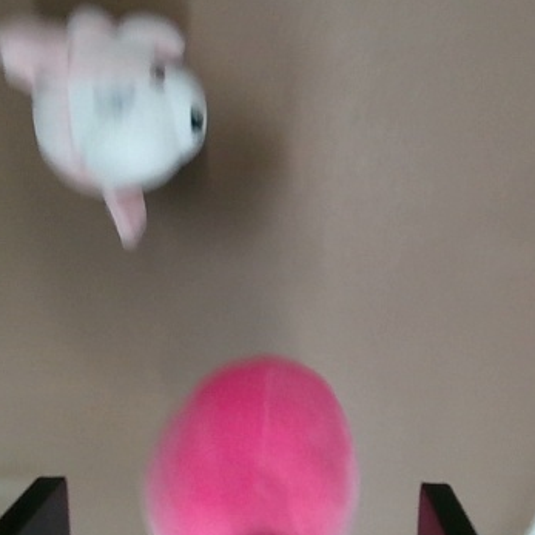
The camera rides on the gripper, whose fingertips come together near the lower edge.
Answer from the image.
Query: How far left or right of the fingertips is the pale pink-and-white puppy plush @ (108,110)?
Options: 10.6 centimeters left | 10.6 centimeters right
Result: 10.6 centimeters left
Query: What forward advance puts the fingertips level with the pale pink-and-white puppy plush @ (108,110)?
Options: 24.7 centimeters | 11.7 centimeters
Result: 24.7 centimeters
